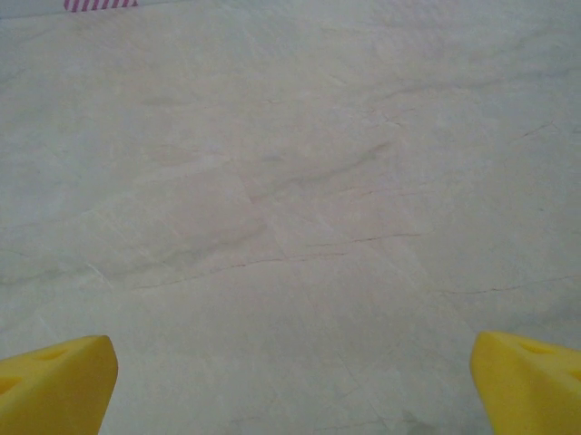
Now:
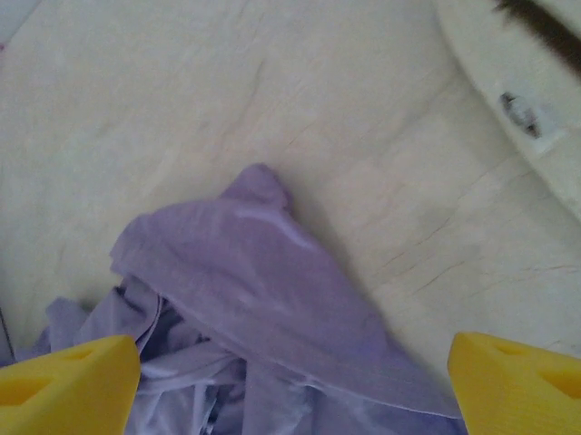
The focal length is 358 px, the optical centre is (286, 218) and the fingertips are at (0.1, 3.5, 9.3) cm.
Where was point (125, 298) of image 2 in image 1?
out of view
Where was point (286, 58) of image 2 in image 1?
[416, 156]
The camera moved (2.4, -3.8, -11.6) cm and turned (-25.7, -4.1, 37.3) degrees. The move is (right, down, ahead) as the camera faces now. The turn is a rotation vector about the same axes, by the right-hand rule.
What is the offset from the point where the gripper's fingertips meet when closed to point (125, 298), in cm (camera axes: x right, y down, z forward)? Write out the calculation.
Match in image 1: out of view, so can't triangulate
Estimated depth ≈ 26.6 cm
Right of the camera = (x - centre x) * depth / focal length = (125 - 286) * 26.6 / 358 = -12.0 cm
Down from the camera = (y - centre y) * depth / focal length = (298 - 218) * 26.6 / 358 = 5.9 cm
From the fingertips = (right, down, depth) - fingertips = (-12.0, 5.9, 26.6) - (0.1, 3.5, 9.3) = (-12.1, 2.4, 17.3) cm
Would the fingertips close on that exact spot? no
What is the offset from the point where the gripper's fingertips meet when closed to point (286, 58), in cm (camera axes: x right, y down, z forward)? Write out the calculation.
Match in image 1: (416, 156)
Lens distortion: small
With the camera's turn undone = (416, 156) rotated by (25.7, 4.1, -37.3) degrees = (338, -136)
Parallax in y = -136 - 58 = -194 px
Pixels from centre = -136 - 218 = -354 px
Depth = (focal length * move down - pixels from centre * move ahead) / parallax = (358 * (-3.8) - (-354) * (-11.6)) / (-194) = (-1360.4 - 4106.4) / (-194) = -5466.8 / (-194) = 28.2 cm
Right of the camera = (x - centre x) * depth / focal length = (286 - 286) * 28.2 / 358 = 0.0 cm
Down from the camera = (y - centre y) * depth / focal length = (58 - 218) * 28.2 / 358 = -12.6 cm
From the fingertips = (right, down, depth) - fingertips = (0.0, -12.6, 28.2) - (0.1, 3.5, 9.3) = (-0.1, -16.1, 18.9) cm
Would the fingertips close on that exact spot? no
